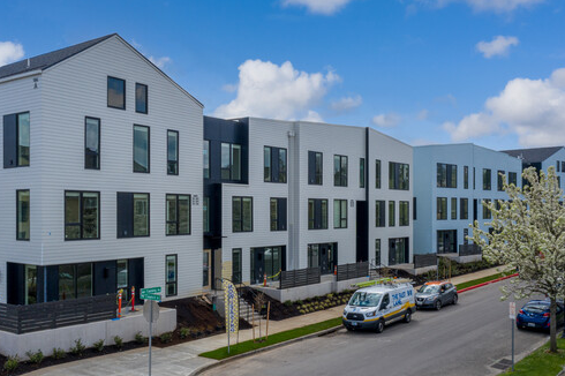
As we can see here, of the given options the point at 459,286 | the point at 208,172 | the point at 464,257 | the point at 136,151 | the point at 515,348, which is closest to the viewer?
the point at 515,348

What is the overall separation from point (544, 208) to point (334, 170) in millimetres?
19163

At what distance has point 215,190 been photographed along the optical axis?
103 ft

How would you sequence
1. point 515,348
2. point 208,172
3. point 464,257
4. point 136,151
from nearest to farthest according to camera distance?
point 515,348 < point 136,151 < point 208,172 < point 464,257

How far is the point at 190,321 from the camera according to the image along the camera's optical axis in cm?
2505

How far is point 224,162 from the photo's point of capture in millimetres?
32010

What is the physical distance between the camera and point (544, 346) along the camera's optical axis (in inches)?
840

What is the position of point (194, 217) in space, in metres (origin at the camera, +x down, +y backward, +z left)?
(1.59, -28.53, 4.72)

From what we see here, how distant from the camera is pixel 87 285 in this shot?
77.5ft

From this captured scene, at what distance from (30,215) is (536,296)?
30783 mm

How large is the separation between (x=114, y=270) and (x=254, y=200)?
10767 millimetres

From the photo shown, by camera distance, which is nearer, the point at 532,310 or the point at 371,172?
the point at 532,310

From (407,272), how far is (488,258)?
21.8 meters

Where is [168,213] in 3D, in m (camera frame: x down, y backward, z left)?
(1.34, -27.30, 5.81)

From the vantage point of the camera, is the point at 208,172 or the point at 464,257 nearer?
the point at 208,172

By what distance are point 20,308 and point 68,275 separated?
4.08 meters

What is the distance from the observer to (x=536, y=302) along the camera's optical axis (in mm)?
26109

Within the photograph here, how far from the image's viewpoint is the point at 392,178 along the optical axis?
1710 inches

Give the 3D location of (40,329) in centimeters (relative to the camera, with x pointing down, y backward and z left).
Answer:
(515, -1935, 878)

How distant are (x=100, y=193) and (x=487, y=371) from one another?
57.8 feet

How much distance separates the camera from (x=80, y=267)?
23426 mm

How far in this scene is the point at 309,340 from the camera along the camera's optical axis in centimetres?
2356
